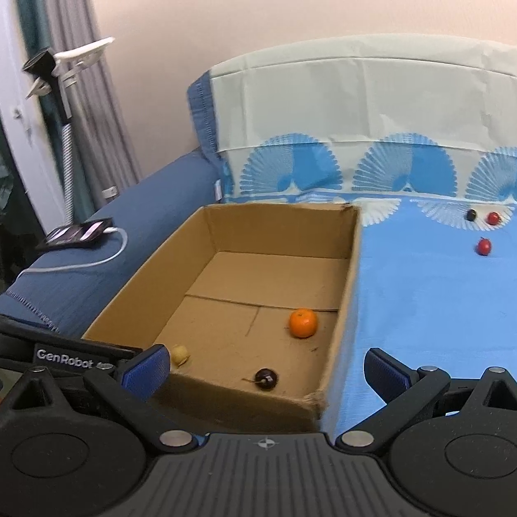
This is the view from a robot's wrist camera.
**Question:** Where should a robot be, right or left of the red berry seen at (484, 244), to pull it away from the side edge of the picture it's nearest?
**Answer:** left

**Question:** To drag the red berry seen at (484, 244) away from the black berry seen at (266, 377), should I pull it rightward in the picture?
**Answer:** yes

**Question:** With y measured downward from the top of the image, whose center has the higher y number, the black berry seen at (266, 377) or the red berry seen at (484, 244)?
**Answer:** the black berry

